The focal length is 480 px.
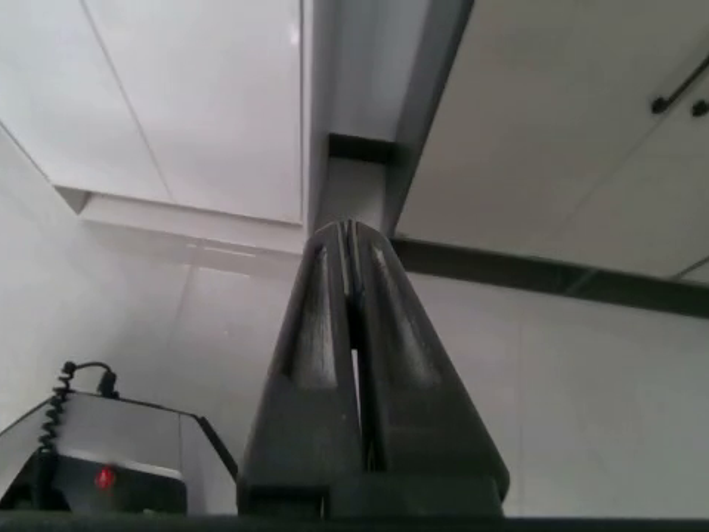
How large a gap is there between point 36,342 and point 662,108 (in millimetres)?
1201

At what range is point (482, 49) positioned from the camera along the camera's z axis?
64.6 cm

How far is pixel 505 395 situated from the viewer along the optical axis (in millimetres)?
1090

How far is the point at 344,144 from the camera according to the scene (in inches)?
47.96

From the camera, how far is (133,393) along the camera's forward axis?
0.986 m

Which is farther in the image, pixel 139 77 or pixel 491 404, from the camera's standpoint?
pixel 491 404

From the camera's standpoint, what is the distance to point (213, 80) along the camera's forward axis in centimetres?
75.9

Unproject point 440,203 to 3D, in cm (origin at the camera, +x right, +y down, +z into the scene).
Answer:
(17.5, -13.0, 102.2)

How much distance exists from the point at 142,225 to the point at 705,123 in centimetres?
104.3

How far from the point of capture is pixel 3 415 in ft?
3.055

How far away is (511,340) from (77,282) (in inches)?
38.20

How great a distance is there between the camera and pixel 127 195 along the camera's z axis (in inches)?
41.70

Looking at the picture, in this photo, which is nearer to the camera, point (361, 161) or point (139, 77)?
point (139, 77)

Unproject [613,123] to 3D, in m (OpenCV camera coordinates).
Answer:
(0.389, -0.216, 0.767)

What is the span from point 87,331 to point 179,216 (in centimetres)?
31.9

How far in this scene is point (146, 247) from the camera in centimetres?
105.3

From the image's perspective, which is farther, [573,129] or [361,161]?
[361,161]

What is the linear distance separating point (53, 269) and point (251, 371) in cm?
49.2

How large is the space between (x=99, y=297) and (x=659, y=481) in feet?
4.161

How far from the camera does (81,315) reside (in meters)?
1.004

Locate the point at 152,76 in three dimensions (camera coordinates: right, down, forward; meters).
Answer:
(-0.331, -0.312, 0.767)
